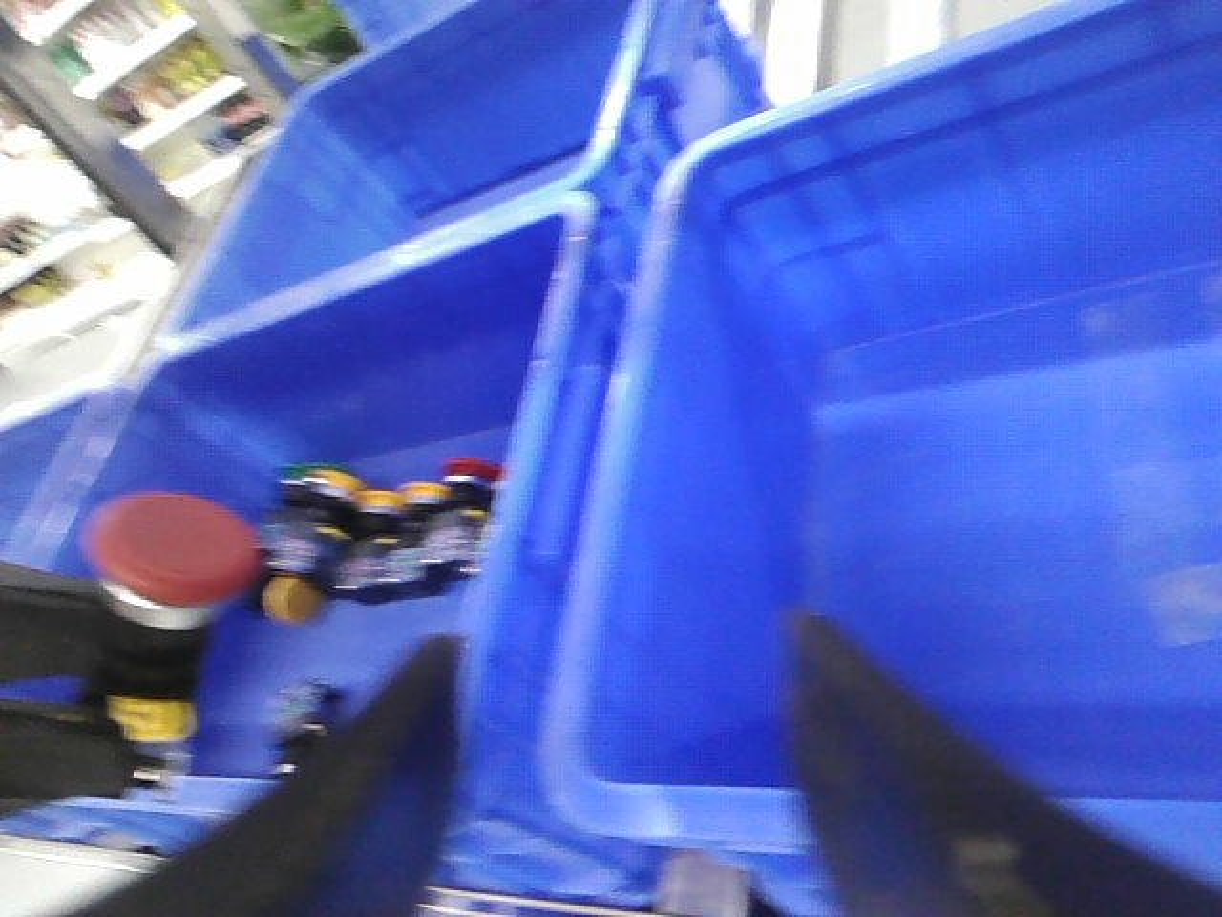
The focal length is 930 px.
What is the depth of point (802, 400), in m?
0.496
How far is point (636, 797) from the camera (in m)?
0.273
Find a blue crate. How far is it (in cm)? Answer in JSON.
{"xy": [516, 100], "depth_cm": 79.3}
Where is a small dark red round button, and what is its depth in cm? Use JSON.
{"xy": [176, 549], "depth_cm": 29.3}
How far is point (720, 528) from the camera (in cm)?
39.5
